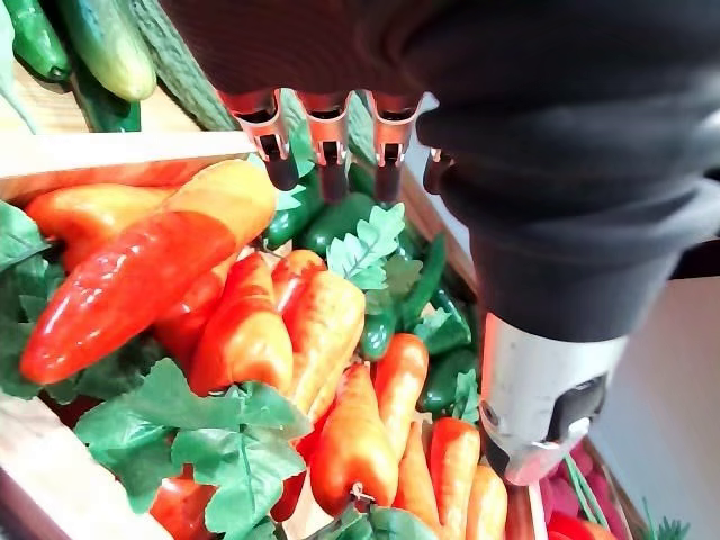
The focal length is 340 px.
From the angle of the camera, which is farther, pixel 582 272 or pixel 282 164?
pixel 282 164

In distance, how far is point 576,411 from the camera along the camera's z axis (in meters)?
0.08

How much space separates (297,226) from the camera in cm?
29.7

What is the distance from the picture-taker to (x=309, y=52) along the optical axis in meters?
0.07

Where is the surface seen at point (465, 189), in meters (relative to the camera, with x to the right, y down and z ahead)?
(0.018, -0.017, 0.063)

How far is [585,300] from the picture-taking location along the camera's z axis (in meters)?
0.06

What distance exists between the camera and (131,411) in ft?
0.35

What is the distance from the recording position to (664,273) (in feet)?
0.20

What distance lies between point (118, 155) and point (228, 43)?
11.6cm

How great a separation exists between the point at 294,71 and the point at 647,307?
0.09 m

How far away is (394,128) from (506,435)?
0.356 feet

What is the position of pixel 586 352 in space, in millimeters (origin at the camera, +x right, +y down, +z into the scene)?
(45, 15, 71)

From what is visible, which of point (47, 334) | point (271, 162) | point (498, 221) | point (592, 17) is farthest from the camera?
point (271, 162)

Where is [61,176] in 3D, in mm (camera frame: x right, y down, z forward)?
(-119, -40, 130)

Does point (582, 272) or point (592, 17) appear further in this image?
point (582, 272)

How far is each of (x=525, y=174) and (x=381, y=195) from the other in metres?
0.12

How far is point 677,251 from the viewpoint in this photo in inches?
2.29

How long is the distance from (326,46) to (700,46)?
58mm

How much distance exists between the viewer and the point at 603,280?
60mm

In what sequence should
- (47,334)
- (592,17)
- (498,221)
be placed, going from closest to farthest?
(592,17)
(498,221)
(47,334)

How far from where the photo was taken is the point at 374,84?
0.257 ft

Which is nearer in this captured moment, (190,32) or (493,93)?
(493,93)
